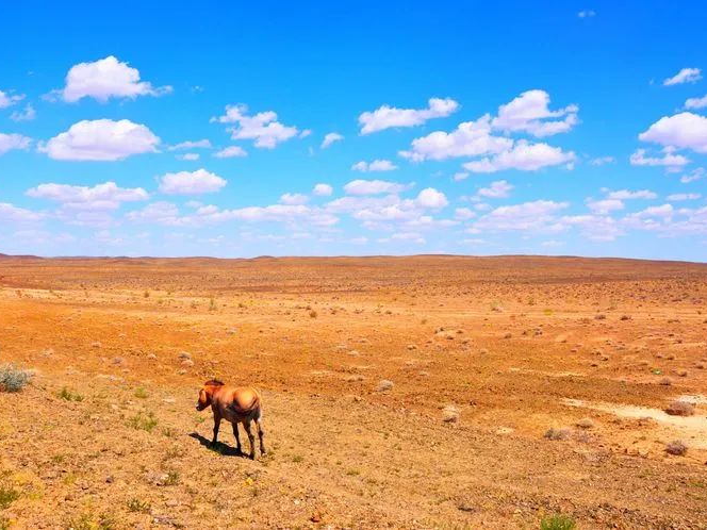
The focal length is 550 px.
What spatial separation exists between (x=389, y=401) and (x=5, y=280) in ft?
216

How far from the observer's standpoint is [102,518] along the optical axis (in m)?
7.16

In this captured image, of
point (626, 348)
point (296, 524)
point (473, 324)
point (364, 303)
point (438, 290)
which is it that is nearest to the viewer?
point (296, 524)

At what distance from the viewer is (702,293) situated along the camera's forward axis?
206ft

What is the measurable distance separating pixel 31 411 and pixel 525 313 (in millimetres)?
39741

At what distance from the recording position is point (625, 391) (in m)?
21.3

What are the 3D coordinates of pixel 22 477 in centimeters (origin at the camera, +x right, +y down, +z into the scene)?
(-493, 317, 802)

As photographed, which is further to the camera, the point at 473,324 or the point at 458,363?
the point at 473,324

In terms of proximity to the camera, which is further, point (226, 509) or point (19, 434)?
point (19, 434)

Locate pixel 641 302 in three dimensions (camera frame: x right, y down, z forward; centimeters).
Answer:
(2814, 372, 5462)

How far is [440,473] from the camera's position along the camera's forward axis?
1189cm

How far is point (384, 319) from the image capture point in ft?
132

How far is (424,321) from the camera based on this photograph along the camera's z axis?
38717 mm

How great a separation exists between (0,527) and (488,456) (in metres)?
10.3

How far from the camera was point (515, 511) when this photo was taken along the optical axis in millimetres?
9755

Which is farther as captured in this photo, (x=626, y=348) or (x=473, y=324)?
(x=473, y=324)

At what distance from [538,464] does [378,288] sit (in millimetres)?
65605

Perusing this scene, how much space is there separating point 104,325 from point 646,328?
33.2 meters

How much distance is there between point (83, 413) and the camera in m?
12.3

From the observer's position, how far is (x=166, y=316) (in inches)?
1458

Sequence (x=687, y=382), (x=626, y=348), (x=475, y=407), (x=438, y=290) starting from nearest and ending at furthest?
(x=475, y=407) < (x=687, y=382) < (x=626, y=348) < (x=438, y=290)

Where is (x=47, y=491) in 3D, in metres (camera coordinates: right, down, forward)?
(-4.41, 3.26, 7.76)

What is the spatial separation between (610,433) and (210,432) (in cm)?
1139
